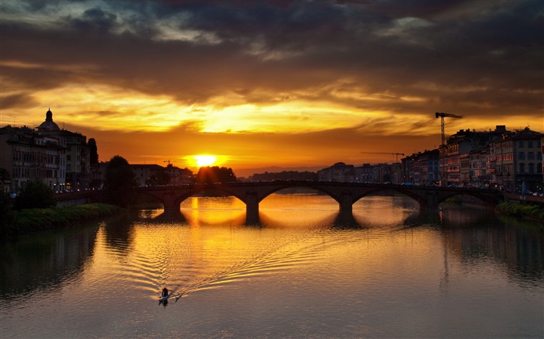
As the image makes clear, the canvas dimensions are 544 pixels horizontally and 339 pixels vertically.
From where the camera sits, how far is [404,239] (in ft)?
228

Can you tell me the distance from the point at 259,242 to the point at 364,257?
15.4 meters

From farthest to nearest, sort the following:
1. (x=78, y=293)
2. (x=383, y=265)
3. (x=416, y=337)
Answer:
(x=383, y=265) → (x=78, y=293) → (x=416, y=337)

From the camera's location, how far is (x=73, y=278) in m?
44.7

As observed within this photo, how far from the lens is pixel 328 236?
71250 mm

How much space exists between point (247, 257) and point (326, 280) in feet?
40.0

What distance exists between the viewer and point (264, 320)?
1323 inches

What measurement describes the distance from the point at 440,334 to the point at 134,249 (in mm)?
37788

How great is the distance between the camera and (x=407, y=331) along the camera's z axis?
3150cm

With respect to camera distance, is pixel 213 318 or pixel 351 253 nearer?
pixel 213 318

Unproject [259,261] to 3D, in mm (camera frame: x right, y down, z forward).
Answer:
(-1148, 8741, 52375)

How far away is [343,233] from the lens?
76188 millimetres

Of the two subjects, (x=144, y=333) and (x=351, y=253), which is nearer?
(x=144, y=333)

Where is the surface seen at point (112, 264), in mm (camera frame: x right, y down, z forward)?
(-14741, 8823, 50719)

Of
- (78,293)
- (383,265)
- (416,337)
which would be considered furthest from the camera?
(383,265)

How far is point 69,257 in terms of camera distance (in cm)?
5441

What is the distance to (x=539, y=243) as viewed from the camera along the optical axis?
6234 cm

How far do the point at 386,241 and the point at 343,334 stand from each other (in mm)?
37516

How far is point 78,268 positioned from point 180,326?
20.8m

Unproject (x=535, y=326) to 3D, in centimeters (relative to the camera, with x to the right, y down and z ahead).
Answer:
(1550, 922, 3228)

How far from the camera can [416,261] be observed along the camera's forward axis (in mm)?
53406

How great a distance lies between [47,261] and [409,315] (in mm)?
34518

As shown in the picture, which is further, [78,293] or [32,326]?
[78,293]
